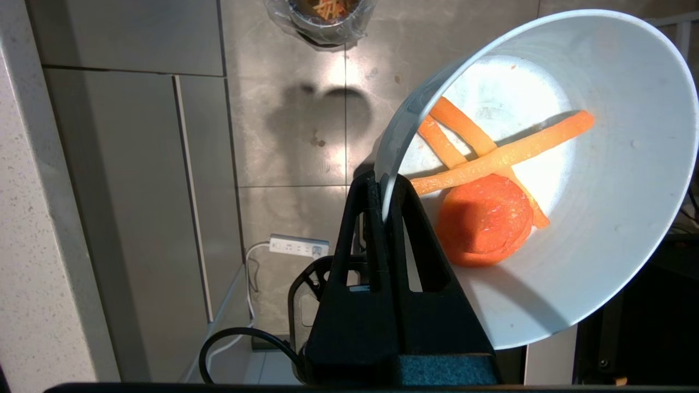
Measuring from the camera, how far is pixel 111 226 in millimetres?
491

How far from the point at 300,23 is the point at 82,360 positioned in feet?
2.496

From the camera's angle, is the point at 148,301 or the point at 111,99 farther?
the point at 148,301

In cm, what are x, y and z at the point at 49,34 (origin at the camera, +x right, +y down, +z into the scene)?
(-33.2, -18.5, 38.8)

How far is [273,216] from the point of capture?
127.1 cm

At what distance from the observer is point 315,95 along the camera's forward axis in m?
1.145

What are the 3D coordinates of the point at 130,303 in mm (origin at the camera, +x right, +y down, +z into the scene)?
(-334, 155, 534)

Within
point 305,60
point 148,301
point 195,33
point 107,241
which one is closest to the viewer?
point 107,241

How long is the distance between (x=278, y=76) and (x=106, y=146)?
2.356ft

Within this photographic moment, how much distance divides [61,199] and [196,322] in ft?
1.652

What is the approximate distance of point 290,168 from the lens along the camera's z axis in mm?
1219

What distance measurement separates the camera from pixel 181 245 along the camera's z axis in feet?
2.381

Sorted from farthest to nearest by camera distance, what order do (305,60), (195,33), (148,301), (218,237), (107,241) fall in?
(305,60)
(218,237)
(195,33)
(148,301)
(107,241)

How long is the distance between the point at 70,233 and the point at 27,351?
0.160 metres

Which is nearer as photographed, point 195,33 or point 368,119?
point 195,33

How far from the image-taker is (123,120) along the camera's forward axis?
525 mm

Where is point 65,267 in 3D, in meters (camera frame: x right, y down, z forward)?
(-0.314, 0.073, 0.387)

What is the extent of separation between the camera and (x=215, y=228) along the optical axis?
943 millimetres

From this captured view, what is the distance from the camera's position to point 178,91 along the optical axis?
72.0cm

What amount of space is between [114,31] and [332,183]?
806 millimetres

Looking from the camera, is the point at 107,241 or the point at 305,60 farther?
the point at 305,60

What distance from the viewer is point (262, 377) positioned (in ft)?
3.954

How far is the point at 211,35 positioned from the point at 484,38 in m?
0.808
